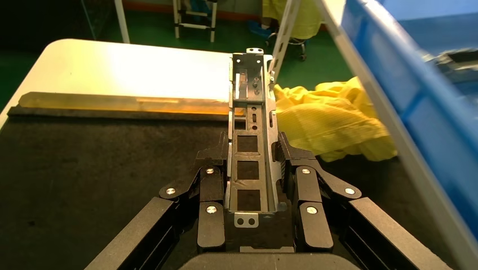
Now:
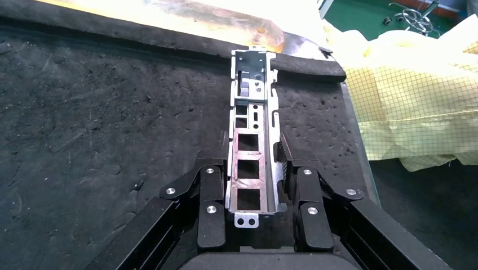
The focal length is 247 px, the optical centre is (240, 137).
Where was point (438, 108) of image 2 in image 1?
[328, 127]
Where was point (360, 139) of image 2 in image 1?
hidden
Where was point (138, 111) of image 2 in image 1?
[181, 144]
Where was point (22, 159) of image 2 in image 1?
[148, 163]
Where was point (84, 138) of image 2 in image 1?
[165, 155]
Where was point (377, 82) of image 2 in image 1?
[297, 117]
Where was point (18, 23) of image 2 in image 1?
[137, 119]
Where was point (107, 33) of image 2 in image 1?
[166, 117]
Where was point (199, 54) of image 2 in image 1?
[202, 120]
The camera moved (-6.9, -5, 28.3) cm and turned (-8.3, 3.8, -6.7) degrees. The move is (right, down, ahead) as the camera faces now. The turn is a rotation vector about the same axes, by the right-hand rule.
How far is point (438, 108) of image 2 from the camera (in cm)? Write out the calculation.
In image 1: (328, 127)
Lens distortion: small
Without the rotation = (328, 127) rotated by (8.3, -3.8, 6.7) degrees = (314, 101)
Parallax in x = 314 - 438 = -124 px
Pixels from centre = 314 - 240 = 74 px
Depth = (focal length * move right - pixels from centre * move ahead) / parallax = (247 * (-6.9) - 74 * 28.3) / (-124) = (-1704.3 - 2094.2) / (-124) = -3798.5 / (-124) = 30.6 cm
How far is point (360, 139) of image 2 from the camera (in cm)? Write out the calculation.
In image 1: hidden, so can't triangulate
Depth by eye: about 22.4 cm
